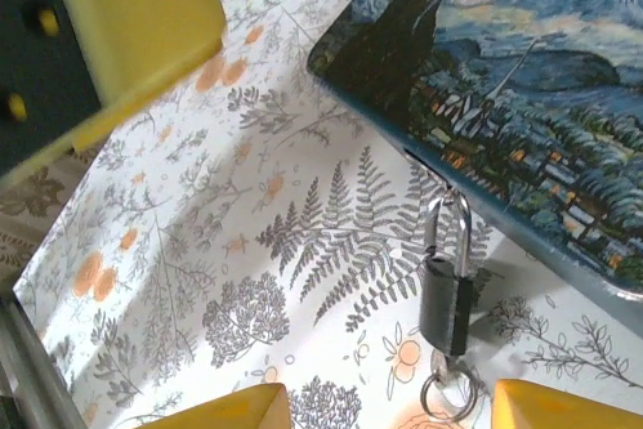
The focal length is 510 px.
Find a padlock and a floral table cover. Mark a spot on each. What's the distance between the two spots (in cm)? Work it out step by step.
Padlock: at (449, 284), depth ≈ 17.5 cm
Floral table cover: at (233, 249), depth ≈ 31.6 cm
Gap in the image plane ≈ 11.7 cm
Depth gap = 31.6 - 17.5 = 14.1 cm
Straight-line distance = sqrt(gap in the image plane^2 + depth gap^2) = sqrt(11.7^2 + 14.1^2) = 18.3 cm
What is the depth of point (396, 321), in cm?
22.2
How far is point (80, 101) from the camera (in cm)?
9.5
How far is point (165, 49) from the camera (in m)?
0.105
